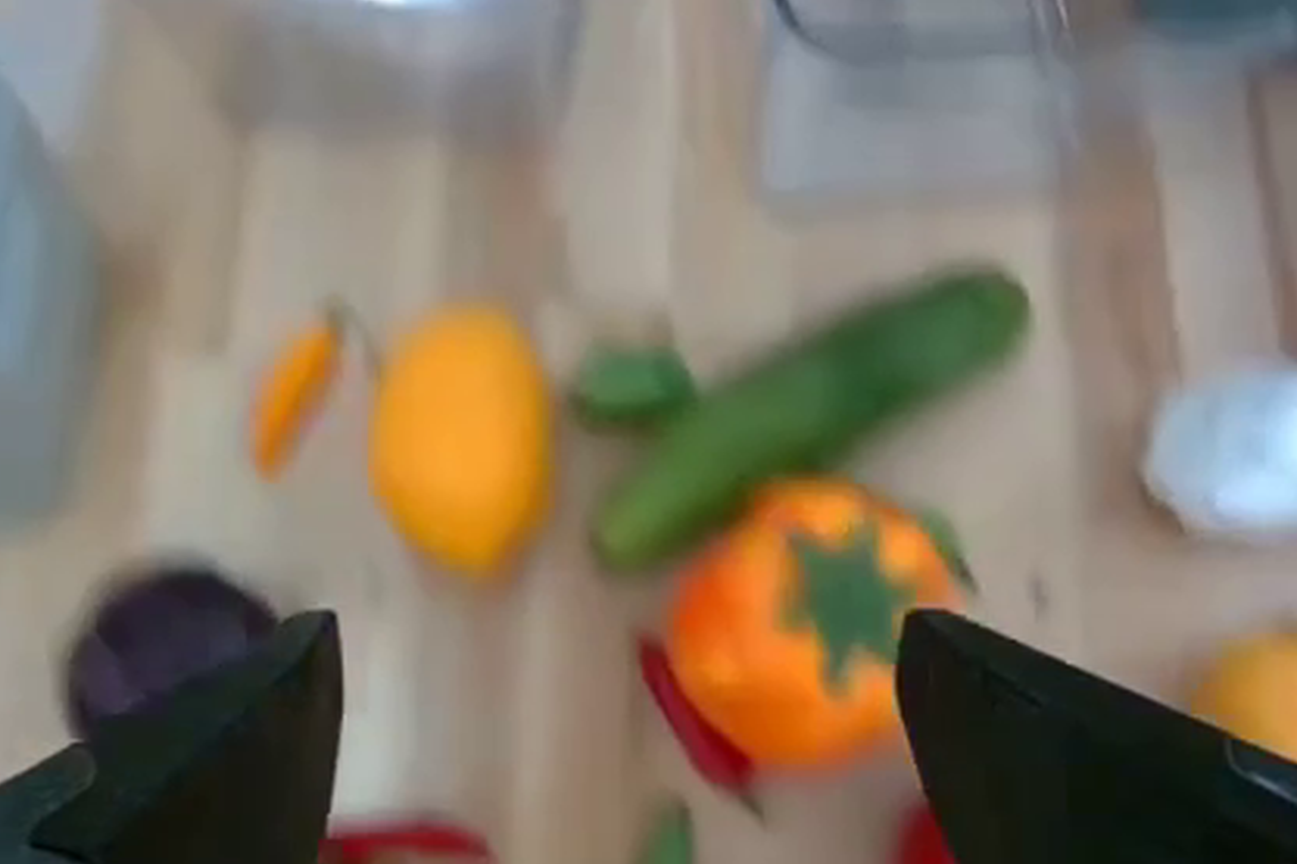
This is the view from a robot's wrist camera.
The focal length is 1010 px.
**Please compute the straight-line distance between the tomato near [799, 619] and the cucumber near [815, 410]. Round it. Spell it out.**
three inches

**How much length does the cucumber near [815, 410] have? Round it. Spell it out.**
six inches

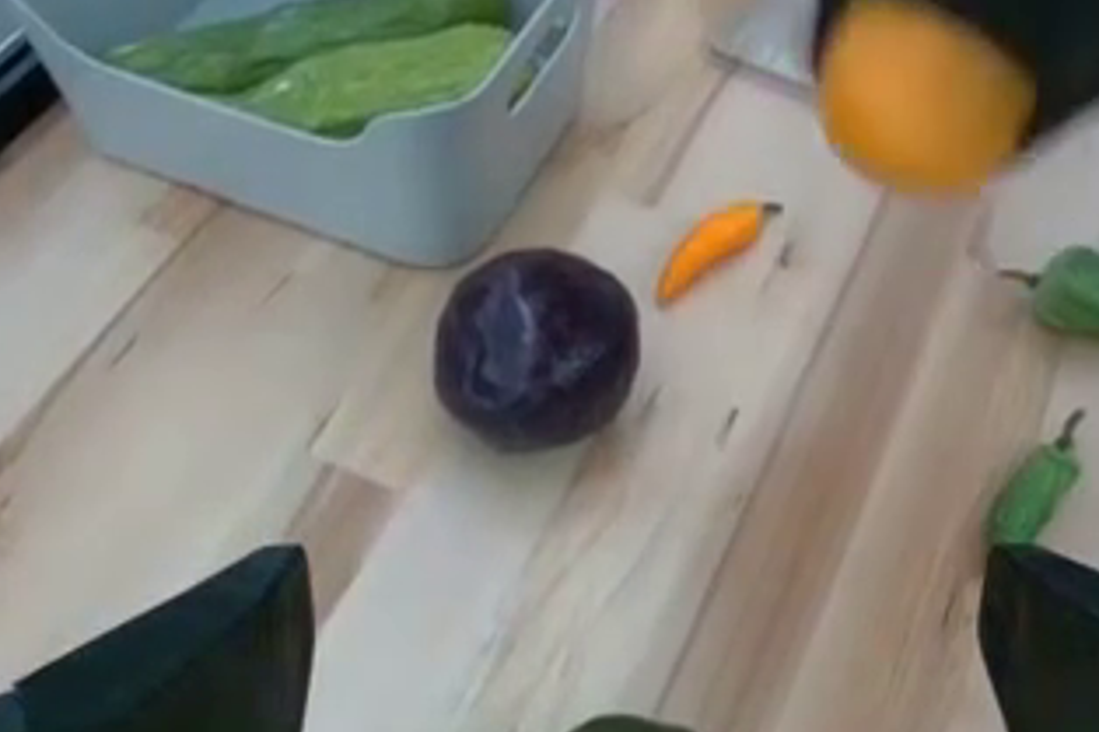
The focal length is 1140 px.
**Please compute the straight-line distance between the small orange pepper near [719, 239] and the purple round near [533, 341]. Round it. Spell it out.**
four inches

